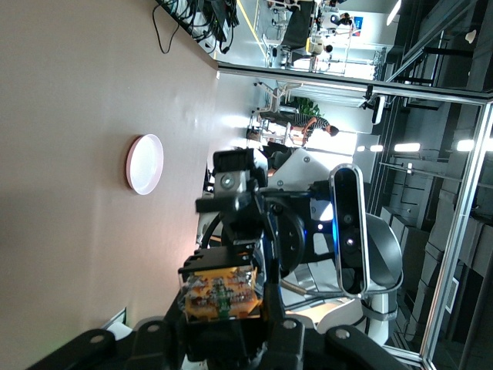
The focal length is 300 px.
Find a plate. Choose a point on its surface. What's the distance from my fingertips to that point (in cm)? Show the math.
Where the fingertips would meet: pixel (230, 301), depth ≈ 16.4 cm
Plate: pixel (144, 159), depth ≈ 90.0 cm
Forward = object depth − fingertip depth = 90.0 − 16.4 = 73.6 cm
Right of the fingertips ≈ -30.5 cm
Down from the fingertips ≈ -14.8 cm
Straight-line distance = √(forward² + right² + down²) = √(73.6² + (-30.5)² + (-14.8)²) = 81.0 cm
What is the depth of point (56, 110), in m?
0.57
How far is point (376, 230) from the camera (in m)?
0.38
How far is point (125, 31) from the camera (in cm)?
72.5
